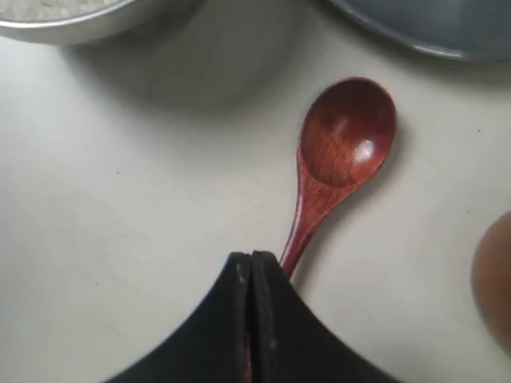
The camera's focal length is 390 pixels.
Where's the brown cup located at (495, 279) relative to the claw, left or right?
right

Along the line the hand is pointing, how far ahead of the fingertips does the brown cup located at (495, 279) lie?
18 mm

